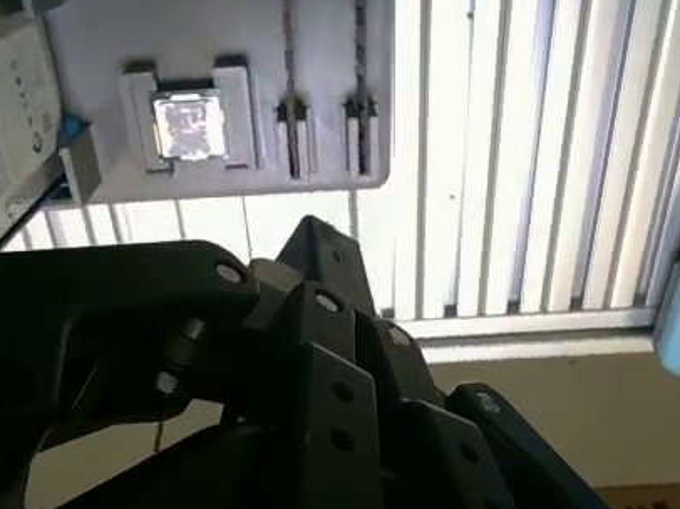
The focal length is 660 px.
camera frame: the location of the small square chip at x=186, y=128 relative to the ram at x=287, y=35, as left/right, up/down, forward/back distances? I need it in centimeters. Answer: Left 5.2 centimeters, then down 4.3 centimeters, then forward 1.4 centimeters
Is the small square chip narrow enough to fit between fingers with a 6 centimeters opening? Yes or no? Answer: Yes
